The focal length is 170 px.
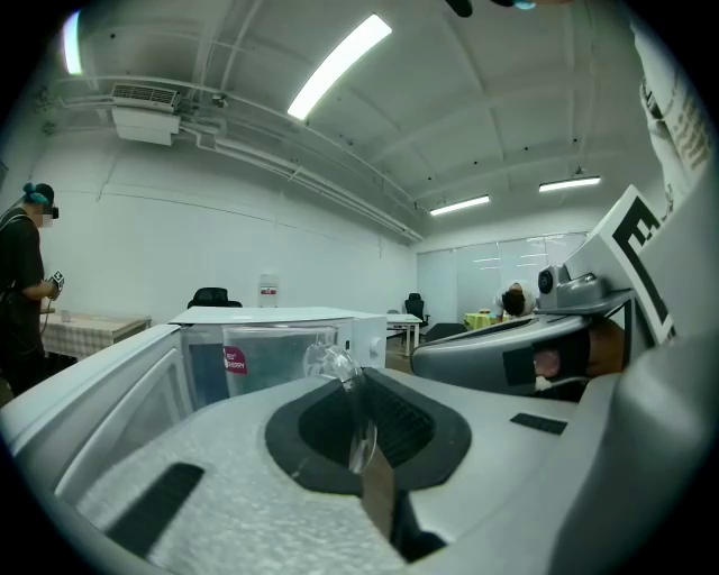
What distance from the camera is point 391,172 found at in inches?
129.99

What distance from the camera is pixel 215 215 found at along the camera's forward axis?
5.610 ft

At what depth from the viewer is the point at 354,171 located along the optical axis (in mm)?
2658

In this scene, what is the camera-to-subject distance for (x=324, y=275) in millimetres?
2870

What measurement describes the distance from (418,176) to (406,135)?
4.141ft

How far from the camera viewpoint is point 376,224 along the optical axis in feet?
13.096

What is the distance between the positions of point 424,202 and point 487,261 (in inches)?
86.56

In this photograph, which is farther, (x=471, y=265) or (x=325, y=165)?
(x=471, y=265)

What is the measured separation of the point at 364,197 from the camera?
10.904ft

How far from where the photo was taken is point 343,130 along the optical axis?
7.393 ft

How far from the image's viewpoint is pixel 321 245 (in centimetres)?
287.0

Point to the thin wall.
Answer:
(338, 372)

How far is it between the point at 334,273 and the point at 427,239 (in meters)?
3.035

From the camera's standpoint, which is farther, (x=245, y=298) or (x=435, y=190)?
(x=435, y=190)

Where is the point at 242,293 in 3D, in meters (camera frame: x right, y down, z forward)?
(-1.535, 0.113, 1.954)

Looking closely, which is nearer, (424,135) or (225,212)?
(225,212)

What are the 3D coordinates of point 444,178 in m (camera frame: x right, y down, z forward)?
(1.844, -2.346, 3.127)

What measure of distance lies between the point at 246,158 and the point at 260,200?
0.632 metres
